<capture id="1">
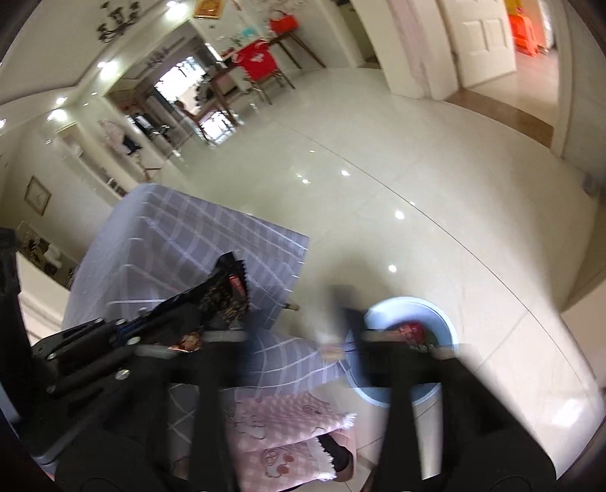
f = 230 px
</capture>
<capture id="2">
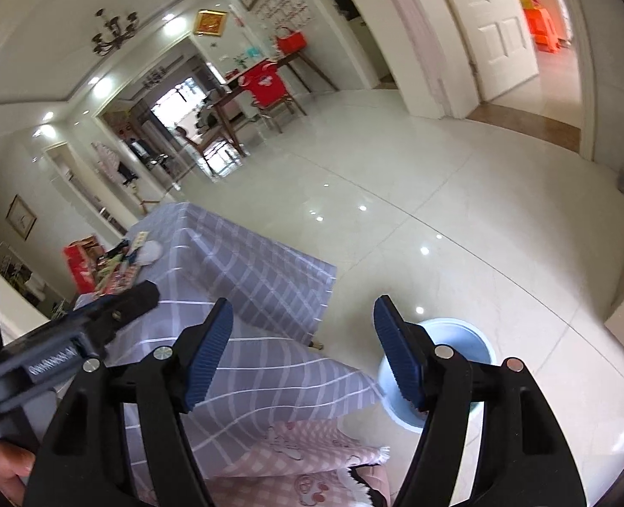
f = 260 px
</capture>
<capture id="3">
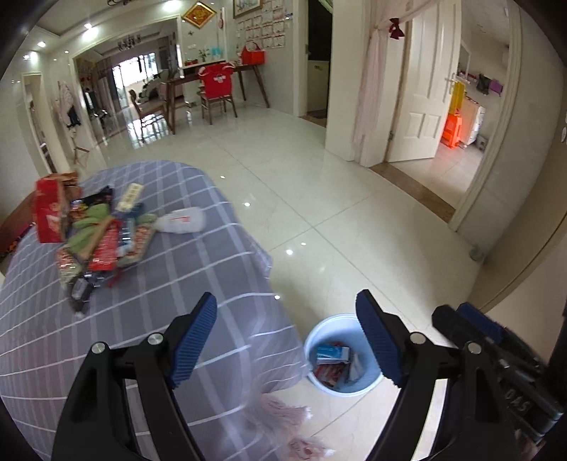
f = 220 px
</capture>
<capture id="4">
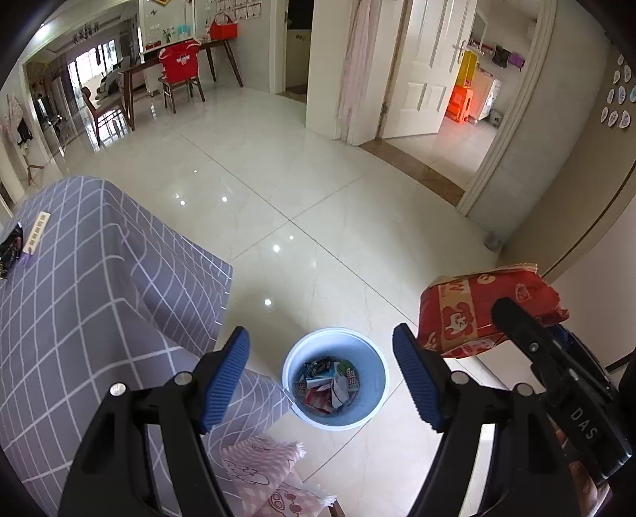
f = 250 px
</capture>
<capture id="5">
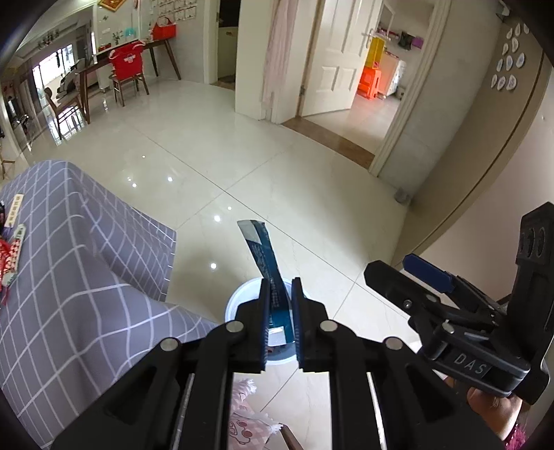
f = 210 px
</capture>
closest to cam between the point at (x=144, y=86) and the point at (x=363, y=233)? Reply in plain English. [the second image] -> The point at (x=363, y=233) sits closer.
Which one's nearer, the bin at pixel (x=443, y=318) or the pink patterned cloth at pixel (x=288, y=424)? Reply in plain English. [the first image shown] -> I'd say the pink patterned cloth.
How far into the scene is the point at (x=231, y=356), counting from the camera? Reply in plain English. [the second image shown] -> Somewhere near 262 mm.
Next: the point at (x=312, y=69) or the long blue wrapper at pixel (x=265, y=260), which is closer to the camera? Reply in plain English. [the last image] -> The long blue wrapper at pixel (x=265, y=260) is nearer the lens.
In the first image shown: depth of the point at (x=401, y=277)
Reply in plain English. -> Looks like 743 mm.
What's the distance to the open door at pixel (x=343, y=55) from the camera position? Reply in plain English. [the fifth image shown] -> Estimated at 1317 mm.
